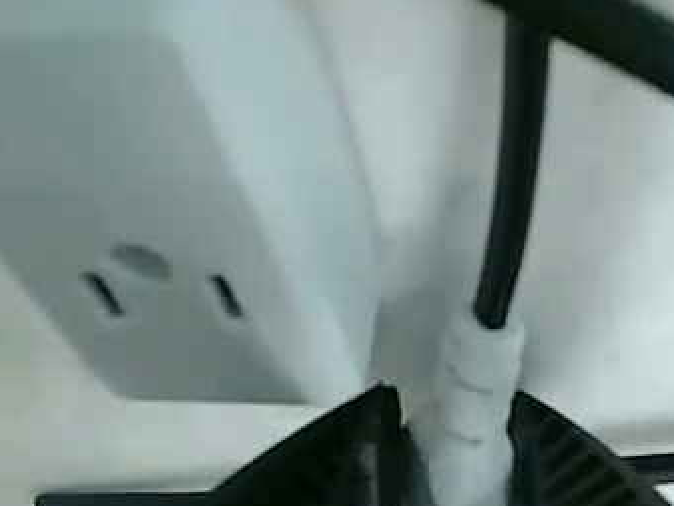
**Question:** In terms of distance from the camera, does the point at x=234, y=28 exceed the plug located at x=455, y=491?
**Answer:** no

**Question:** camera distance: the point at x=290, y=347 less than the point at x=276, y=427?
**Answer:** yes

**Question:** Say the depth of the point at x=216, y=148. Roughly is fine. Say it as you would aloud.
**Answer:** seven centimetres

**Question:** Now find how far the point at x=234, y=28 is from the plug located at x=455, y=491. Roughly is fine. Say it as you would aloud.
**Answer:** seven centimetres

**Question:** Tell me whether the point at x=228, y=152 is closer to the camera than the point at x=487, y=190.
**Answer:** yes

